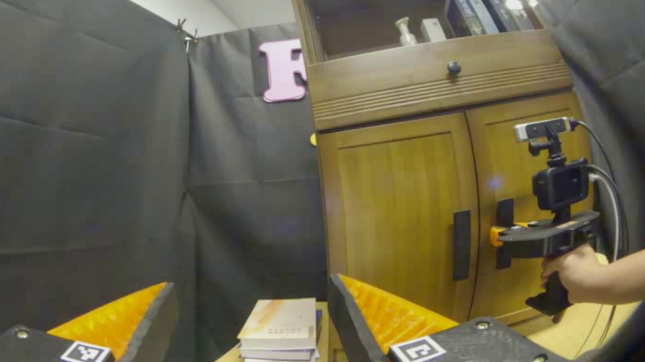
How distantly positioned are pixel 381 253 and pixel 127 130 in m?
1.030

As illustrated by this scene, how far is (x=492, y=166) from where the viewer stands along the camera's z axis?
1.693 ft

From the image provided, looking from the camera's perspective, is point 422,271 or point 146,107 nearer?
point 422,271

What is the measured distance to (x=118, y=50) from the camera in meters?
0.954

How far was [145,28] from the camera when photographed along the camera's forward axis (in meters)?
1.104

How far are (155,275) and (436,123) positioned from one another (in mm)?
1087

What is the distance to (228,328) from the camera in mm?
1189

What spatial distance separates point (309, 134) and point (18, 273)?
49.99 inches

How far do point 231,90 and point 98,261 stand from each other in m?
1.020

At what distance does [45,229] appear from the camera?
2.090ft

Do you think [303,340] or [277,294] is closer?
[303,340]

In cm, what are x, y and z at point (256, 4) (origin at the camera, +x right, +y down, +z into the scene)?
(-51.4, -181.6, 223.1)

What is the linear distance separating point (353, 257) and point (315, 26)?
781mm

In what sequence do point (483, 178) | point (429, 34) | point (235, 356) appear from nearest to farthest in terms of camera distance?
point (483, 178)
point (235, 356)
point (429, 34)

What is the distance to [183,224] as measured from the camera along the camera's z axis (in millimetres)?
1141

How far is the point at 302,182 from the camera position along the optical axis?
4.041 ft

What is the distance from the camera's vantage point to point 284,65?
4.257 ft

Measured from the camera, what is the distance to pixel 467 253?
52.6cm

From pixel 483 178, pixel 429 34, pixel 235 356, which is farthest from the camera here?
pixel 429 34

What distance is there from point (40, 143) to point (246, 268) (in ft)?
3.229

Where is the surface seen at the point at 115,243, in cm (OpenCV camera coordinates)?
(-70.3, 28.5, 85.6)

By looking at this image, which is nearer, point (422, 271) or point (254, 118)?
point (422, 271)

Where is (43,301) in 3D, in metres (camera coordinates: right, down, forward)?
(-0.829, 0.510, 0.575)
